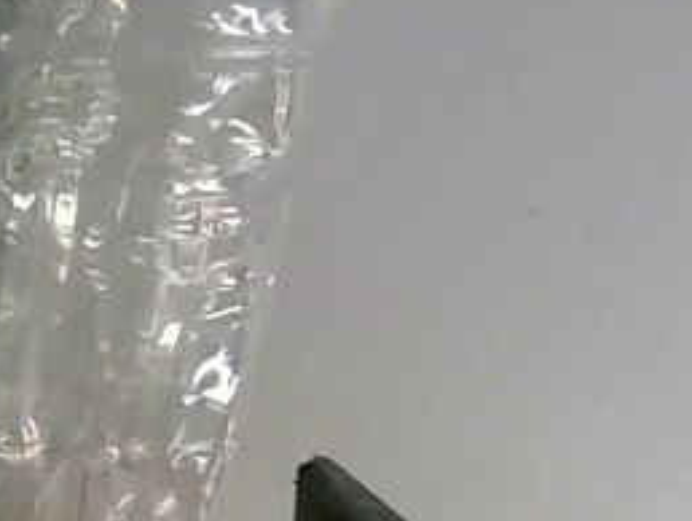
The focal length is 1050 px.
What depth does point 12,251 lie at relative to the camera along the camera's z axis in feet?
0.884

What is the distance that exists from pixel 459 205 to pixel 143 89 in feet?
0.303

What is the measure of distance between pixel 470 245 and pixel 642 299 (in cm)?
5.2

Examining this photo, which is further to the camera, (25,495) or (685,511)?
(25,495)

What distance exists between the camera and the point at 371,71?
0.273 metres

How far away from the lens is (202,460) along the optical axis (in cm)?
39.7

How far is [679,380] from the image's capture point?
34.2 centimetres

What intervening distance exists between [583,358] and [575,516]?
8.9 centimetres

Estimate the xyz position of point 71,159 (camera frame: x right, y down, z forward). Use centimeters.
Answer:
(-7.2, -2.7, 26.8)

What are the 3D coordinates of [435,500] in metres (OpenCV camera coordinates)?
(0.033, 0.090, 0.400)

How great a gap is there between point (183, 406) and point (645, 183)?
17.4 centimetres

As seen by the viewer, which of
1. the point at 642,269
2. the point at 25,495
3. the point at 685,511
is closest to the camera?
the point at 642,269

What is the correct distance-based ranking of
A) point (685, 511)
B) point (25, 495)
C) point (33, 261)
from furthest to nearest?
1. point (25, 495)
2. point (685, 511)
3. point (33, 261)

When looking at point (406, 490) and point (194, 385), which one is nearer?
point (194, 385)

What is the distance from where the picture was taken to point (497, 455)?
1.239 feet

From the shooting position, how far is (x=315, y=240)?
0.314 meters

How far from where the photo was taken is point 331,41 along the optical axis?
268 millimetres

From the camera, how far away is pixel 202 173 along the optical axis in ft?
0.982

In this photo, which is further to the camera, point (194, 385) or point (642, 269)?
point (194, 385)

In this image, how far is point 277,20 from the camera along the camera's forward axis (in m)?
0.265

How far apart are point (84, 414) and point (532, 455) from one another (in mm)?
161

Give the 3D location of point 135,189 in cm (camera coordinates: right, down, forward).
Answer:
(-6.1, -2.1, 30.2)
